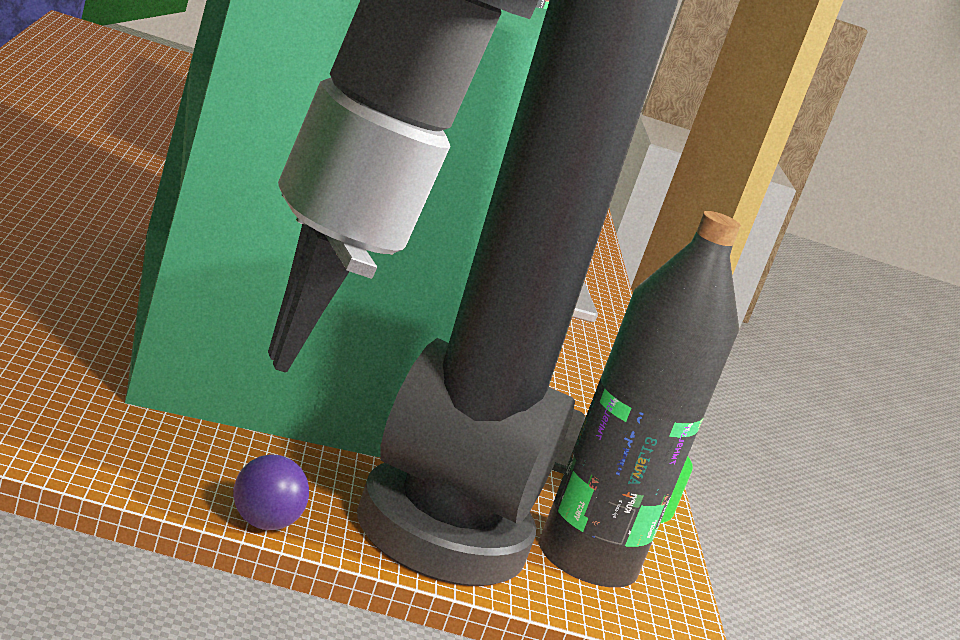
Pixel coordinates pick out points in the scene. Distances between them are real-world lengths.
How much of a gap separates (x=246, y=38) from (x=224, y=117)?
65mm

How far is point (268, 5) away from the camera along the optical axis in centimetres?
119.5

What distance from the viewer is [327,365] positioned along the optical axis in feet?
4.341

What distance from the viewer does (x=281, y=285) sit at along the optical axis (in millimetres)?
1288

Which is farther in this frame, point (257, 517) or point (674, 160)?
point (674, 160)

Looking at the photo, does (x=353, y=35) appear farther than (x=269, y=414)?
No

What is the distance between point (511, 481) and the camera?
117.8 cm

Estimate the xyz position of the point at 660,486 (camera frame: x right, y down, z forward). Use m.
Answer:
(0.144, 0.132, 1.255)

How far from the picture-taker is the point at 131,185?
1.789 m

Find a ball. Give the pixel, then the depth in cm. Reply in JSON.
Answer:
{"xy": [271, 492], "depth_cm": 116.5}

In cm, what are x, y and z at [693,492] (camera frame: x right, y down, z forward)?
(48.6, 39.3, 359.2)

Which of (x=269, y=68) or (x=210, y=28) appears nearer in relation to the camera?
(x=269, y=68)

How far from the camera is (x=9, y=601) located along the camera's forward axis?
2424mm

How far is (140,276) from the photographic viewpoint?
1.561 meters

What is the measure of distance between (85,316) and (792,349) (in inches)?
141.03

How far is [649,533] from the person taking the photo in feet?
4.194

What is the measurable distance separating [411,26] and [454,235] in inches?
25.51

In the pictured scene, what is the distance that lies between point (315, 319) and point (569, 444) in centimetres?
82.2
